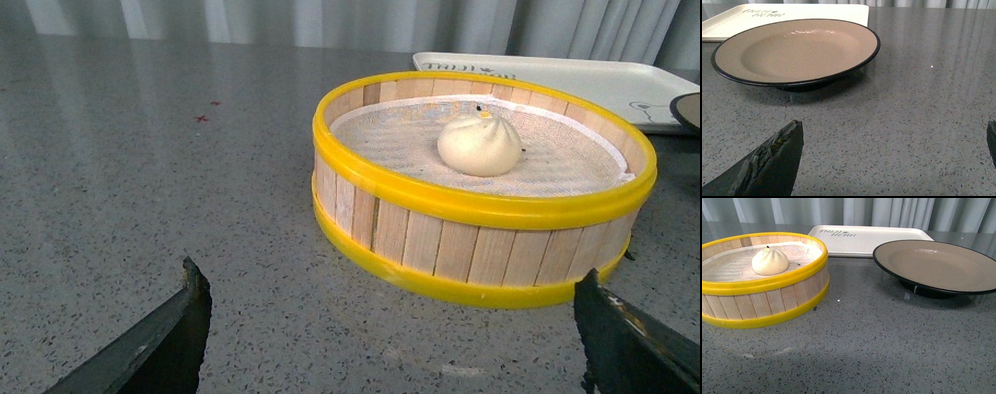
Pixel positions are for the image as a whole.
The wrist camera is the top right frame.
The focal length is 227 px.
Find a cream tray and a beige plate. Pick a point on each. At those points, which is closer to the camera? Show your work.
Cream tray: at (729, 22), depth ≈ 54.4 cm
Beige plate: at (792, 54), depth ≈ 35.5 cm
Comparison: 35.5 < 54.4
Closer: beige plate
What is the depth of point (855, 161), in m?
0.202
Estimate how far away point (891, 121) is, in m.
0.250
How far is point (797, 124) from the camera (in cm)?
9.3
